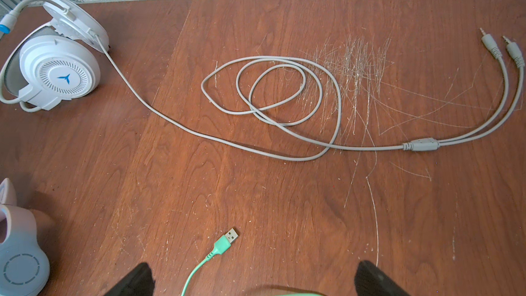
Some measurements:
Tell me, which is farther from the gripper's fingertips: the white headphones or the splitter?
The white headphones
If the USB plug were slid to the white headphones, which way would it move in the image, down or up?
Up
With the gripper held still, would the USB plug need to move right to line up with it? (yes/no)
Yes
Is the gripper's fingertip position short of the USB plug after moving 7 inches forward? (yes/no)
No
